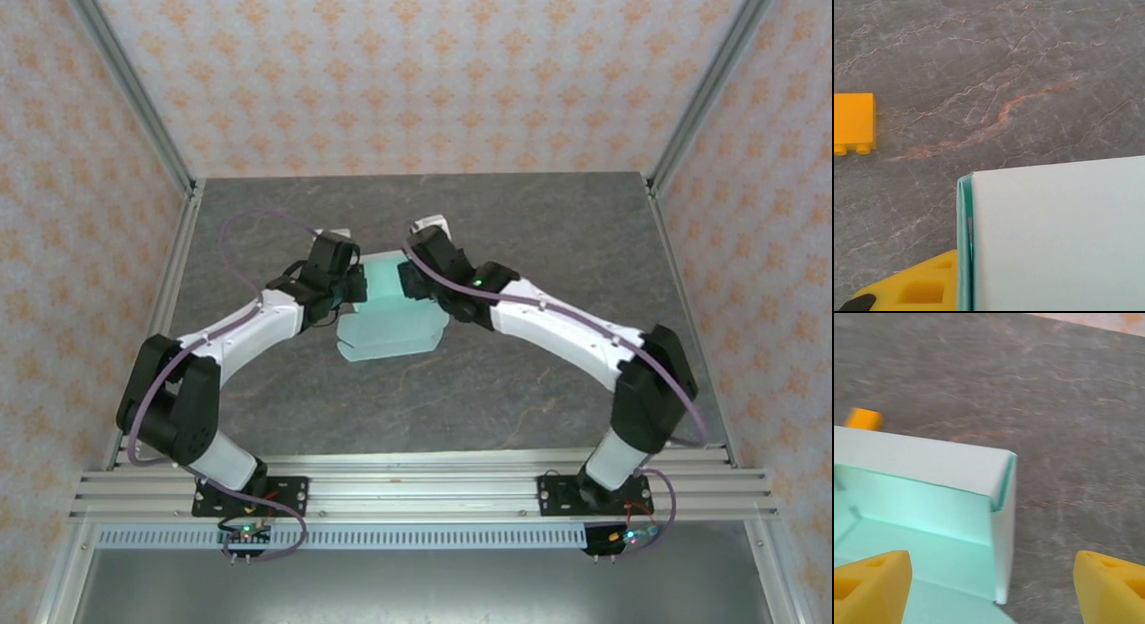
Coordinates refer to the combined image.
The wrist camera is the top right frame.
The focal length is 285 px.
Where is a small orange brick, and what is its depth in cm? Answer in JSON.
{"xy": [851, 121], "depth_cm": 19.7}
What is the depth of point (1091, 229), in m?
0.061
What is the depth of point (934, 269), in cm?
7.6
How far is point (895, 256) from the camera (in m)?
0.192
